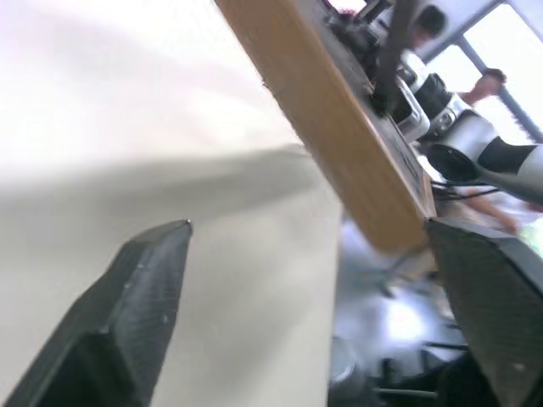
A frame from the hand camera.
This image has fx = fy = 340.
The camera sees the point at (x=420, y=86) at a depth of 0.309 m.
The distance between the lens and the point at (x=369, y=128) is 0.112 m.
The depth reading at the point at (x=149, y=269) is 0.069 m.
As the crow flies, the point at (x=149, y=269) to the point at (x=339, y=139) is 0.077 m.
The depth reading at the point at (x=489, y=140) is 0.360 m.
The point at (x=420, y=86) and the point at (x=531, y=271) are 0.290 m apart.
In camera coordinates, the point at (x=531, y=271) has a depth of 0.063 m.
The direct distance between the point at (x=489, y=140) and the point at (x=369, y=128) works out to 0.325 m.
